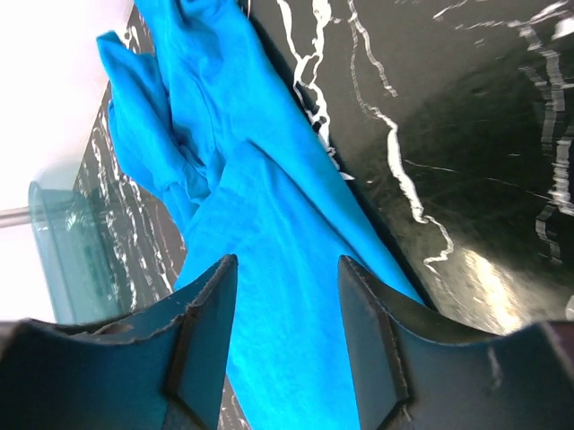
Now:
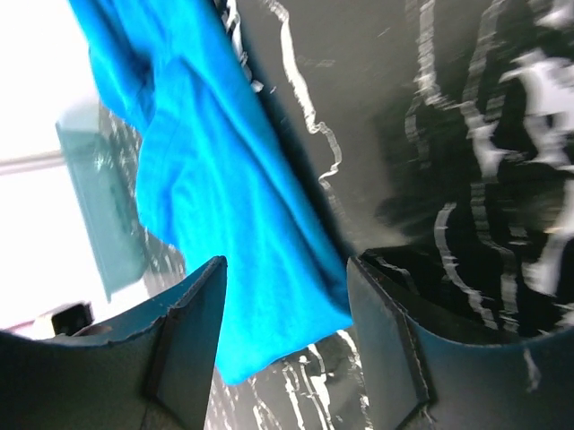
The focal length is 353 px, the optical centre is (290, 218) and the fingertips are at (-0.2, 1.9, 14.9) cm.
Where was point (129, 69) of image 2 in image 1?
[171, 143]
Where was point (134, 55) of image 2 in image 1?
[173, 130]
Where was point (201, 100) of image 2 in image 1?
[276, 183]
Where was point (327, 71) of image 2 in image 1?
[440, 176]
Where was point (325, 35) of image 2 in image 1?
[441, 148]
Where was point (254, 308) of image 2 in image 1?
[336, 383]
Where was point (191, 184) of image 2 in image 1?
[249, 259]
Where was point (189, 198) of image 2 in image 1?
[245, 271]
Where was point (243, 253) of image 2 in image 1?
[327, 327]
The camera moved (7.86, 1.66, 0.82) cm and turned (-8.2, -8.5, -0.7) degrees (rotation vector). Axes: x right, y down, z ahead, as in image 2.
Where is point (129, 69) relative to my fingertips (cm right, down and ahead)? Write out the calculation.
Same point in image 1: (171, 143)
Lens distortion: small
With the camera's turn undone = (171, 143) rotated by (8.2, 8.5, 0.7) degrees = (225, 91)
Shift in x = 225 - 129 = 96 px
Pixels from centre = 225 - 290 = -65 px
Depth = (focal length · move right - pixels from centre · move ahead) / shift = (353 · 7.86 - (-65) · 0.82) / 96 = (2774.58 - (-53.3)) / 96 = 2827.88 / 96 = 29.5 cm
Right of the camera ≈ -13.6 cm
Down from the camera ≈ -12.6 cm
Offset = (right, down, depth) - fingertips = (-13.6, -12.6, 29.5) - (-0.2, 1.9, 14.9) = (-13.4, -14.5, 14.6) cm
Between the fingers? no
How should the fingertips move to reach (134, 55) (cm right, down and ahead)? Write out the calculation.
Same point in image 1: (173, 130)
Lens distortion: small
With the camera's turn undone = (173, 130) rotated by (8.2, 8.5, 0.7) degrees = (226, 77)
Shift in x = 226 - 134 = 92 px
Pixels from centre = 226 - 290 = -64 px
Depth = (focal length · move right - pixels from centre · move ahead) / shift = (353 · 7.86 - (-64) · 0.82) / 92 = (2774.58 - (-52.48)) / 92 = 2827.06 / 92 = 30.7 cm
Right of the camera ≈ -13.7 cm
Down from the camera ≈ -14.4 cm
Offset = (right, down, depth) - fingertips = (-13.7, -14.4, 30.7) - (-0.2, 1.9, 14.9) = (-13.5, -16.3, 15.8) cm
Between the fingers? no
